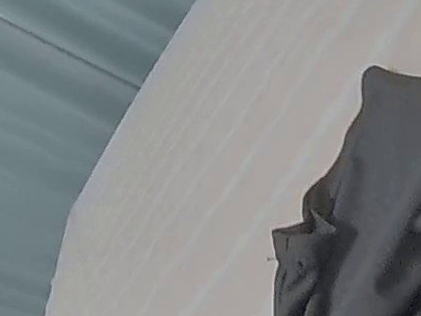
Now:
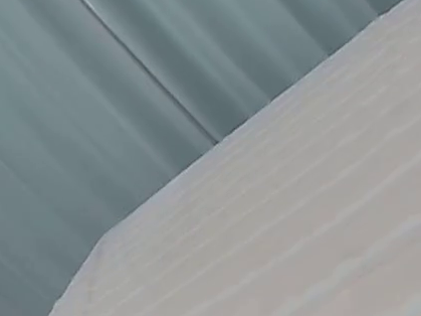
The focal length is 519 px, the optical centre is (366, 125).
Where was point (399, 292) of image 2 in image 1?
[308, 51]
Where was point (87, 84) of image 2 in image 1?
[6, 82]
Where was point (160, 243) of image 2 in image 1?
[125, 170]
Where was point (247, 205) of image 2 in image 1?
[188, 93]
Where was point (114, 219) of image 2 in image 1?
[74, 201]
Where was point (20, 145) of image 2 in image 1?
out of view
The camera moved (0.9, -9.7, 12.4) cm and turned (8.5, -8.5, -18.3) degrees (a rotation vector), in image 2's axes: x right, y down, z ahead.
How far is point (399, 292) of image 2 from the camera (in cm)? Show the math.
Same point in image 1: (308, 51)
Lens distortion: too large to triangulate
Depth by eye ≈ 29.4 cm
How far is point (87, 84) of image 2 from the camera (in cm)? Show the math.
Same point in image 1: (6, 82)
Lens distortion: too large to triangulate
Depth by eye ≈ 143.2 cm
